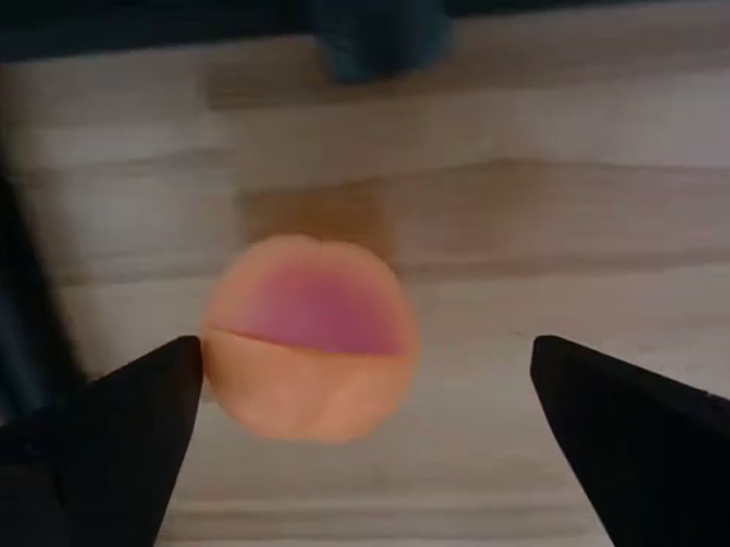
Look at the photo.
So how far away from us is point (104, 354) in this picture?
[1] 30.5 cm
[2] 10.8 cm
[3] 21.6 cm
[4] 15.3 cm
[4]
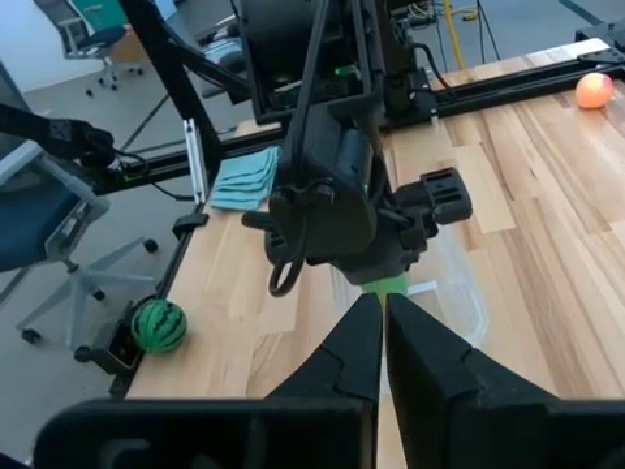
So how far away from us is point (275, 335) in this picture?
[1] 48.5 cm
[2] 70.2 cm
[1]
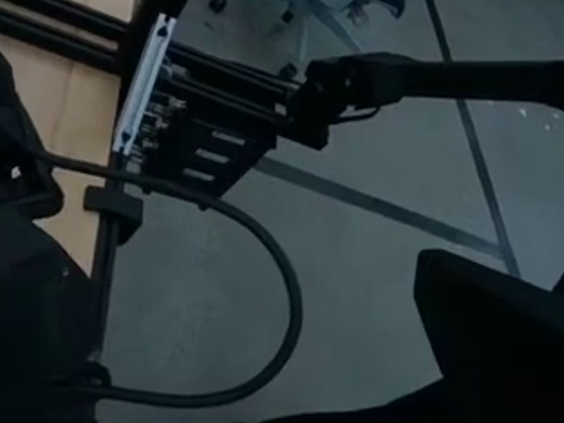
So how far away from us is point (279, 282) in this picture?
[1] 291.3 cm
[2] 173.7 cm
[2]
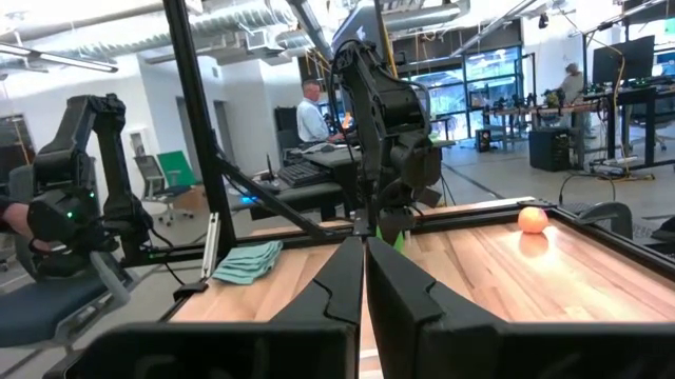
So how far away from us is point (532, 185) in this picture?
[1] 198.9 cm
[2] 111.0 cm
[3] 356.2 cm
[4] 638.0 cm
[3]
